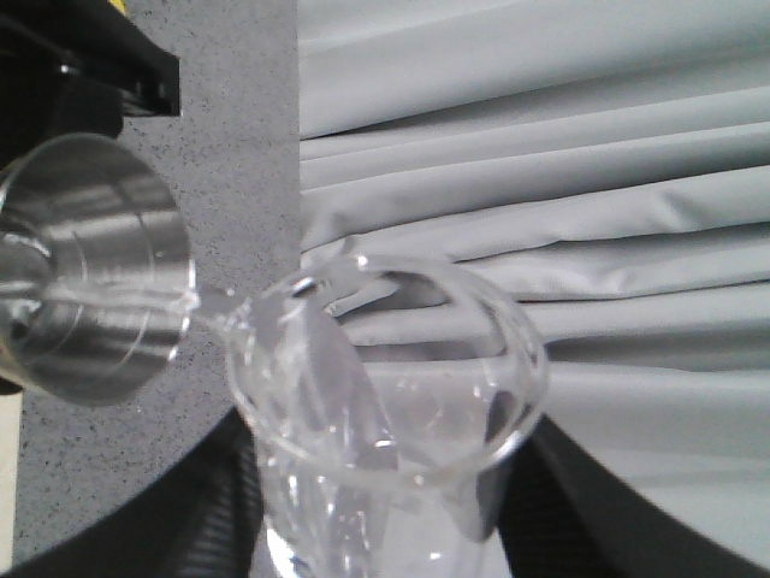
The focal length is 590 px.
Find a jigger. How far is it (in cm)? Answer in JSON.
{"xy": [89, 217], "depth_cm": 11.5}
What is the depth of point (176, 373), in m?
0.399
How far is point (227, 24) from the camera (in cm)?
49.4
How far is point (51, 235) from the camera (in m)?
0.112
